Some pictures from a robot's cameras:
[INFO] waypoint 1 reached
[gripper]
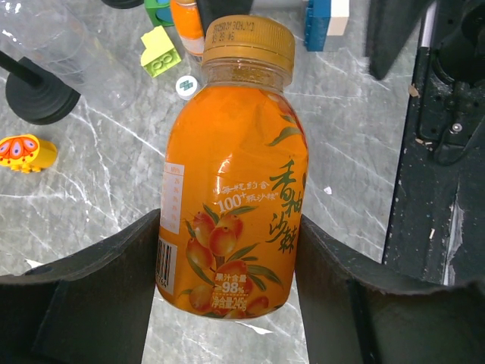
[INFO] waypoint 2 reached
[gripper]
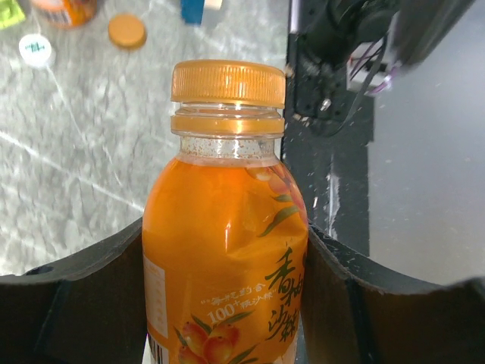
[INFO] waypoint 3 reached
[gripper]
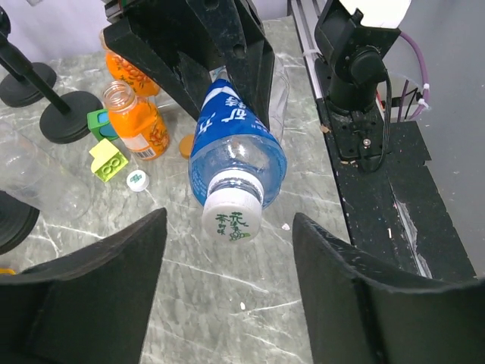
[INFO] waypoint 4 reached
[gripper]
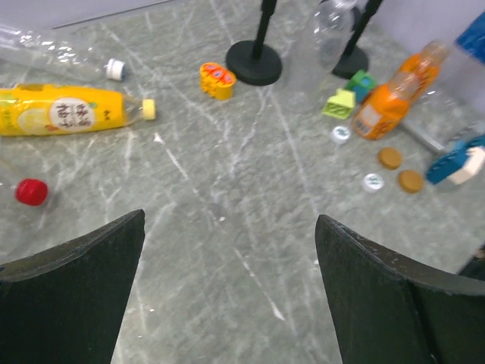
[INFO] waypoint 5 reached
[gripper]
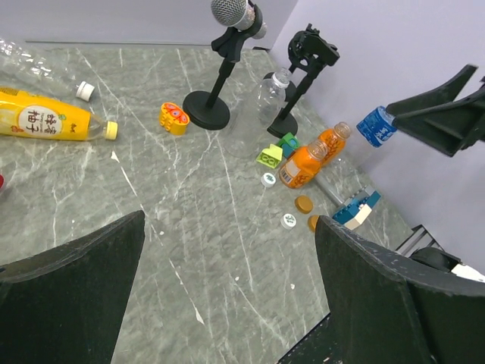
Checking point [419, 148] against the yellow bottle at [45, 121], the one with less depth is the yellow bottle at [45, 121].
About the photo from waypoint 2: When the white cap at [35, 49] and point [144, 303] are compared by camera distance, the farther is the white cap at [35, 49].
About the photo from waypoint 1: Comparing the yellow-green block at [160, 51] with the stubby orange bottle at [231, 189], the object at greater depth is the yellow-green block.
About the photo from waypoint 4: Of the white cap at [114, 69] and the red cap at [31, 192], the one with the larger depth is the white cap.
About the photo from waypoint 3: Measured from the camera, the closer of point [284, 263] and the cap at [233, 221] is the cap at [233, 221].
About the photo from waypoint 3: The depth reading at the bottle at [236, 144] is 158 millimetres.
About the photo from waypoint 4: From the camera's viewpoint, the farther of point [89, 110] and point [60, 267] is point [89, 110].
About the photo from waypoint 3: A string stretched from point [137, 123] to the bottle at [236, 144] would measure 275 millimetres.
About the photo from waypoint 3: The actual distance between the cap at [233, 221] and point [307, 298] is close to 49 millimetres.
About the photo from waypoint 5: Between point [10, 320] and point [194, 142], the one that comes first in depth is point [10, 320].
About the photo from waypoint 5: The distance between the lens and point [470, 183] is 678 millimetres.
